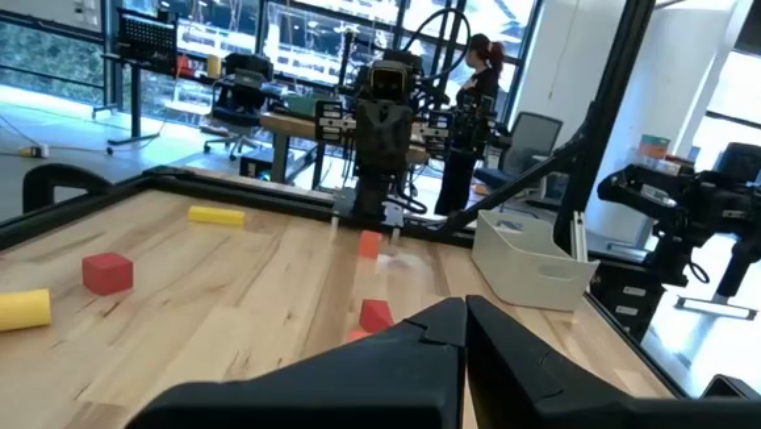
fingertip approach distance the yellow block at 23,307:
7.7 inches
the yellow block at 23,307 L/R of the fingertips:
left
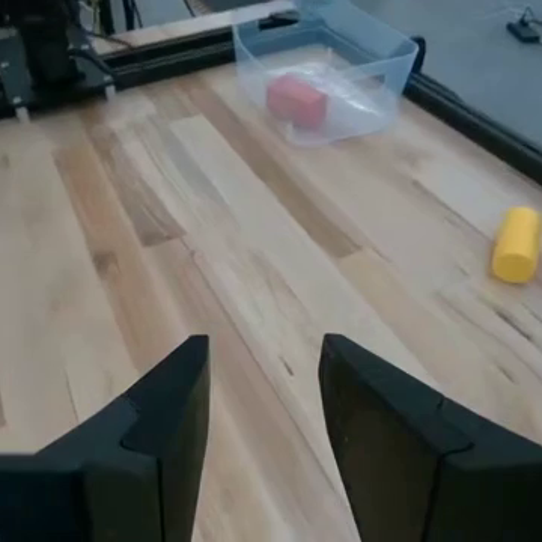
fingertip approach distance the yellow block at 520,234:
10.3 inches
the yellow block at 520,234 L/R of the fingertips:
right
